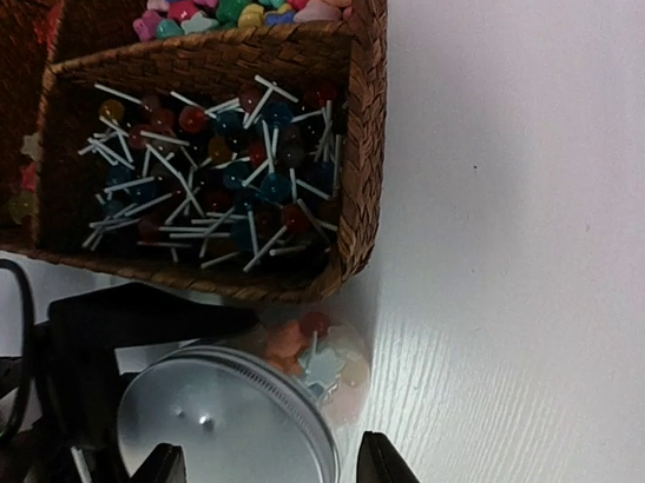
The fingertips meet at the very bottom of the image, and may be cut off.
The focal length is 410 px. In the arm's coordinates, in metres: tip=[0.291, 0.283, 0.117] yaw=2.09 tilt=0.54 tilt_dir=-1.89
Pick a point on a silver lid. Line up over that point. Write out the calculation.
Silver lid: at (262, 461)
Going straight down, the gripper lands at: (288, 425)
Gap right in the image ≈ -0.008 m
Gap up in the image ≈ -0.016 m
Image right, in the arm's axes = (cos(yaw), sin(yaw)) = (cos(2.09), sin(2.09)) = (-0.496, 0.868)
Image up, in the arm's axes = (-sin(yaw), cos(yaw)) = (-0.868, -0.496)
Move = gap right × image right + gap up × image up = -0.008 × (-0.496, 0.868) + (-0.016) × (-0.868, -0.496) = (0.018, 0.001) m
New position = tip + move = (0.291, 0.283) + (0.018, 0.001) = (0.309, 0.284) m
Distance to move = √(0.018² + 0.001²) = 0.018 m
Lined up before moving (within 0.02 m)? 0.018 < 0.02, so yes
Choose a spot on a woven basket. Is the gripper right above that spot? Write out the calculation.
Woven basket: at (13, 75)
Going straight down, the gripper lands at: (288, 425)
Gap right in the image ≈ -0.232 m
Gap up in the image ≈ 0.180 m
Image right, in the arm's axes = (cos(yaw), sin(yaw)) = (cos(2.09), sin(2.09)) = (-0.496, 0.868)
Image up, in the arm's axes = (-sin(yaw), cos(yaw)) = (-0.868, -0.496)
Move = gap right × image right + gap up × image up = -0.232 × (-0.496, 0.868) + 0.180 × (-0.868, -0.496) = (-0.041, -0.291) m
New position = tip + move = (0.291, 0.283) + (-0.041, -0.291) = (0.250, -0.008) m
Distance to move = √((-0.041)² + (-0.291)²) = 0.294 m
Lined up (within 0.02 m)? 0.294 ≥ 0.02, so no
